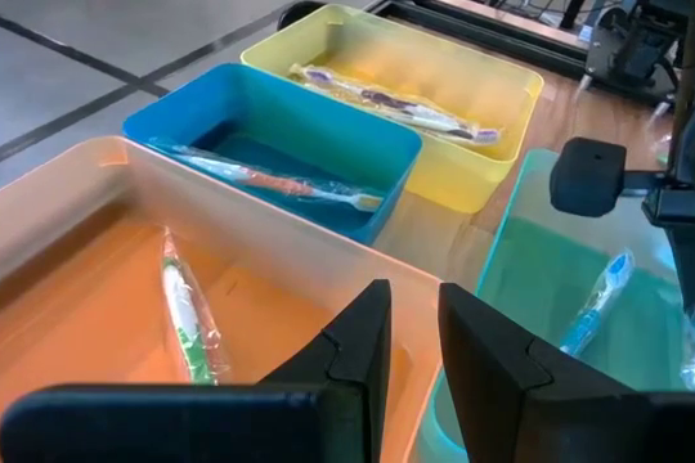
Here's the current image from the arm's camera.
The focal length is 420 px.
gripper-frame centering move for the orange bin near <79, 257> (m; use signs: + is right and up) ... (-0.215, -0.056)
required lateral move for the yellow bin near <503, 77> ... right
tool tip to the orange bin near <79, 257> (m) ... 0.276
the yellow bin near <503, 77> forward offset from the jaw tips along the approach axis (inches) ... 16.2
